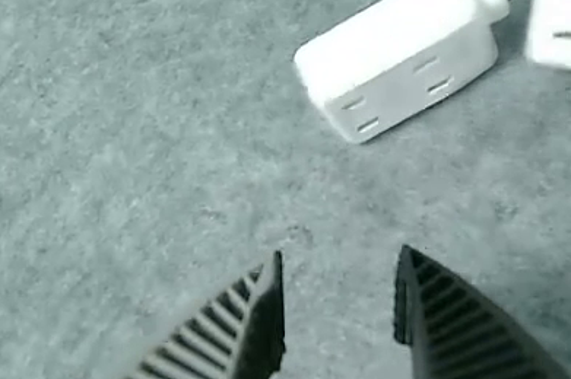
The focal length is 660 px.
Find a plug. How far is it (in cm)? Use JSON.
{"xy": [402, 54], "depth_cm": 16.6}
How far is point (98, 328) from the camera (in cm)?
19.2
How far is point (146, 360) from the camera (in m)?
0.10
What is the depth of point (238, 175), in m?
0.20
